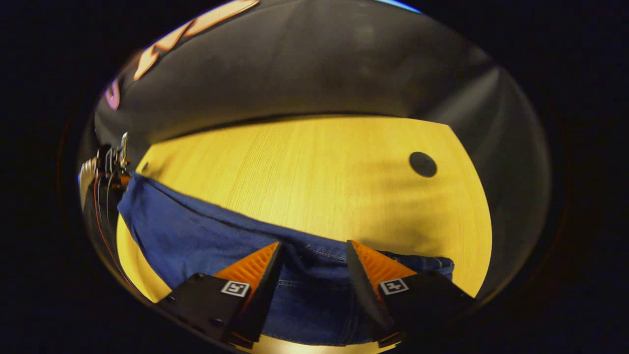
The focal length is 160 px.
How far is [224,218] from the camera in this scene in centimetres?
20.0

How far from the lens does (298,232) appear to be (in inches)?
7.10

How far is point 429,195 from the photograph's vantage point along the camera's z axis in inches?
7.13

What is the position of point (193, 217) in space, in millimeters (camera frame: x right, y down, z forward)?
(-211, 71, 205)

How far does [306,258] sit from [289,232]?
43mm

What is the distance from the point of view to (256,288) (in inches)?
2.47

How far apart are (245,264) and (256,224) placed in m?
0.106

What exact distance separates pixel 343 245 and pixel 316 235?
0.034 metres

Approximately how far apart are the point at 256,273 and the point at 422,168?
0.257m

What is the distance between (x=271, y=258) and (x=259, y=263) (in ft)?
0.036

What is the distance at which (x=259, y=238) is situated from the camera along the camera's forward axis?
0.574 ft

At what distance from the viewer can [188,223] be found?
0.198 m

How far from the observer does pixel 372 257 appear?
0.097 m

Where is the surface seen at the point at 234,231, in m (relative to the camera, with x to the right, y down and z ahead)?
(-0.110, 0.078, 0.185)

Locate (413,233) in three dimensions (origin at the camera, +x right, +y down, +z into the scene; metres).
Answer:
(0.123, 0.076, 0.160)

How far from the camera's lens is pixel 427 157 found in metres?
0.211

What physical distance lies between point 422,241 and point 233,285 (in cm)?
20.5

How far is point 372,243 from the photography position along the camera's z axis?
0.163 m
